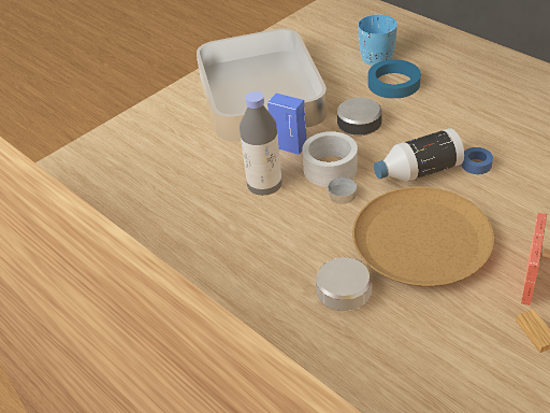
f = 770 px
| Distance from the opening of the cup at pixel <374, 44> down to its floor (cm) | 8 cm |
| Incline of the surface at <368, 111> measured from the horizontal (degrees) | 0° |
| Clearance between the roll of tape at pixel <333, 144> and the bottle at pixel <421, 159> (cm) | 3 cm |
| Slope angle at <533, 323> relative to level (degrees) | 0° |
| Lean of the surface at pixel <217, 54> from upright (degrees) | 0° |
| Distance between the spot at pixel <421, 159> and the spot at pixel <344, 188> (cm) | 14 cm |
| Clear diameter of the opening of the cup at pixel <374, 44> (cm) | 8 cm |
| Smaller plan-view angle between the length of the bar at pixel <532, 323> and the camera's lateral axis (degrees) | 70° |
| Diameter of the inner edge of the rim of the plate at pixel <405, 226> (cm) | 22 cm |
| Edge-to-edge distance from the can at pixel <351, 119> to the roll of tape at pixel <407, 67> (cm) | 6 cm |
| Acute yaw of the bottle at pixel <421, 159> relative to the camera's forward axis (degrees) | 73° |
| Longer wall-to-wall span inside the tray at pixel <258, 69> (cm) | 27 cm |
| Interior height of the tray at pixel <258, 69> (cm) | 5 cm |
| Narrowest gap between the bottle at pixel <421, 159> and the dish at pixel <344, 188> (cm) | 4 cm |
